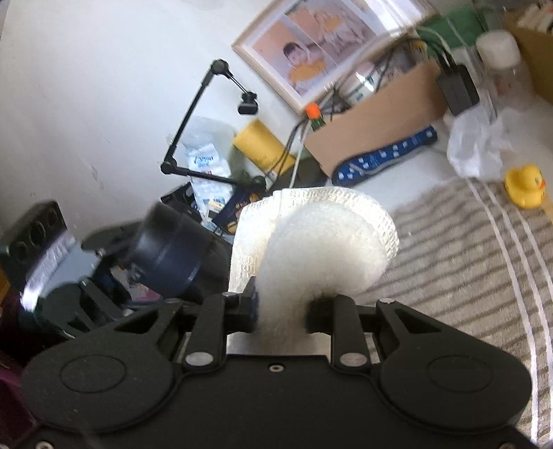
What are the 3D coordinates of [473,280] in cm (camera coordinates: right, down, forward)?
(17.0, 4.8, 17.3)

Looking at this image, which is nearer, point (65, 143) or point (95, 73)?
point (95, 73)

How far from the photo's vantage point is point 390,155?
363mm

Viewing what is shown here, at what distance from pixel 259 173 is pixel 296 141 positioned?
0.122 metres

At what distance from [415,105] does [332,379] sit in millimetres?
412

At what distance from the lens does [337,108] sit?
41.1 cm

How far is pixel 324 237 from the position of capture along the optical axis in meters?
0.113

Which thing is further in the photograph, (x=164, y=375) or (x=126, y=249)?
(x=126, y=249)

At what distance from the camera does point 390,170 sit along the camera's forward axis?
360 millimetres

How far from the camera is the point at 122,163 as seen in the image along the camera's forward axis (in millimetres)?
783

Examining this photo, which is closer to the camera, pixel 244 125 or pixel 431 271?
pixel 431 271

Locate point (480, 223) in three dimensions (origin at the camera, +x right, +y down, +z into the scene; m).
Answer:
(0.196, -0.001, 0.193)

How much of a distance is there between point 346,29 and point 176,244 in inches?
18.91

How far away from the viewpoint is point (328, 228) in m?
0.114

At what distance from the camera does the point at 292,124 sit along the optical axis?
1.942 ft

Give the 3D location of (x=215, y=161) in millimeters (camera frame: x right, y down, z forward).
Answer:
(-123, -128, 505)

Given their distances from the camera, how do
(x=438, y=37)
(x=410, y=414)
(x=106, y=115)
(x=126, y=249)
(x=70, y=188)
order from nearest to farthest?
(x=410, y=414) → (x=126, y=249) → (x=438, y=37) → (x=106, y=115) → (x=70, y=188)

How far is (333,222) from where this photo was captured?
0.115 meters

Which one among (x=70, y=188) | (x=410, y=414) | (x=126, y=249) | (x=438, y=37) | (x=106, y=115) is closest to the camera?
(x=410, y=414)

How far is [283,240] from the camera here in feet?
0.383

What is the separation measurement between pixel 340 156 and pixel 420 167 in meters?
0.152

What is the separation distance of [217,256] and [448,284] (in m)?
0.197

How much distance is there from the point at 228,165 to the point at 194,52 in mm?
297
